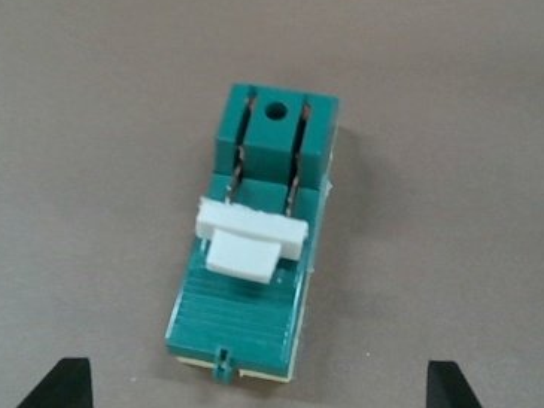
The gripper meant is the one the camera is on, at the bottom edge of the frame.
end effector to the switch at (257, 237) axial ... 37 millimeters
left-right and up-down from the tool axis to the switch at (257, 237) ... 3 millimeters left, 38 millimeters up
